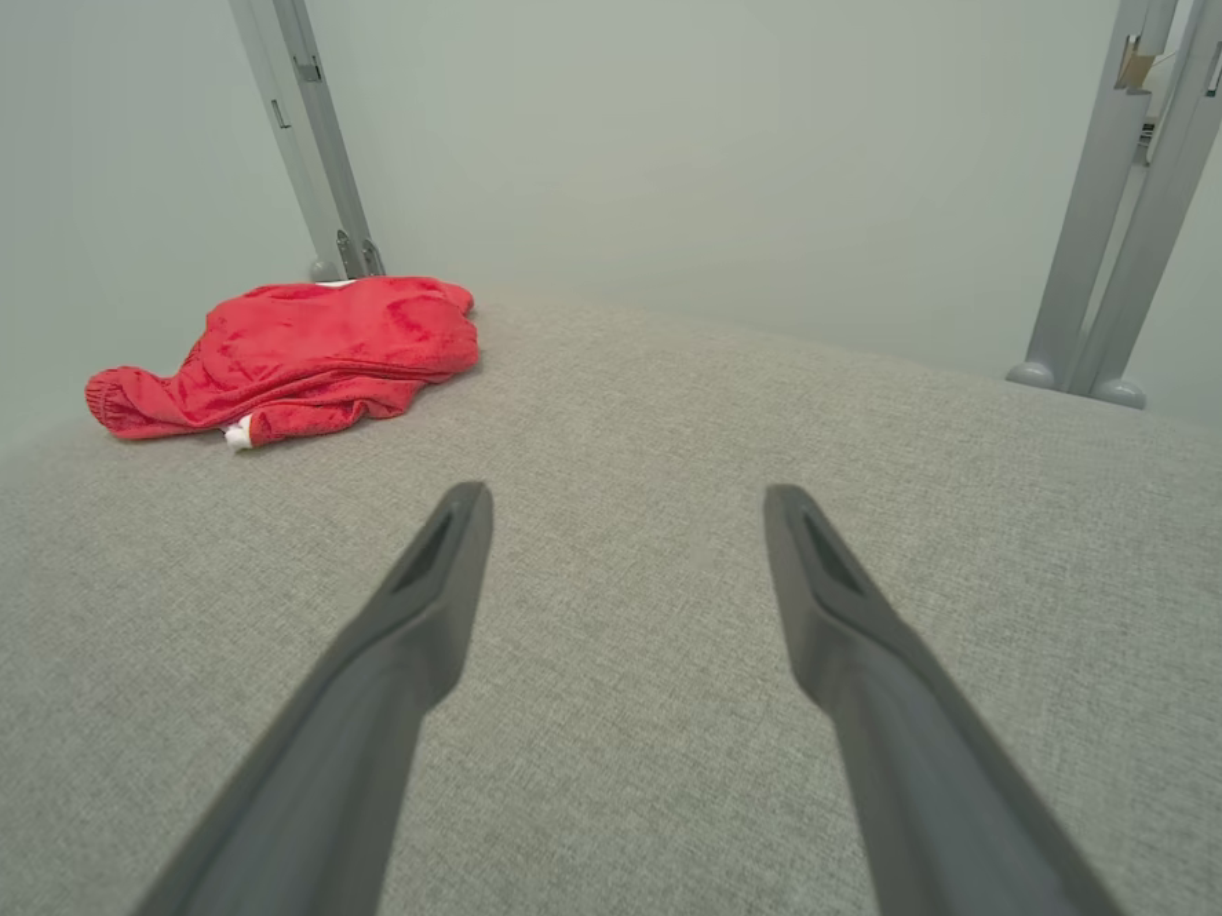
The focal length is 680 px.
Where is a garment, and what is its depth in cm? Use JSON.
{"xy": [292, 354], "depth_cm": 40.1}
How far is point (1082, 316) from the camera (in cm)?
57.6
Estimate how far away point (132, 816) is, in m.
0.215
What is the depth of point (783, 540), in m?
0.097
